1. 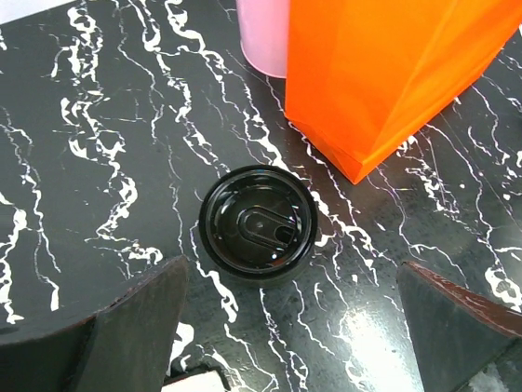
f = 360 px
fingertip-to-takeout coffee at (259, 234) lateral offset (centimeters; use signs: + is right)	-3.0
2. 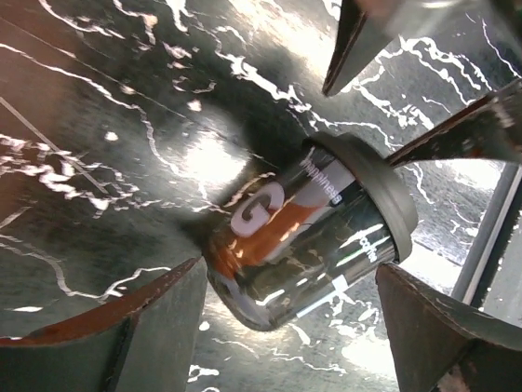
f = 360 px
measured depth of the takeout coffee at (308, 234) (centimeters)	17.1
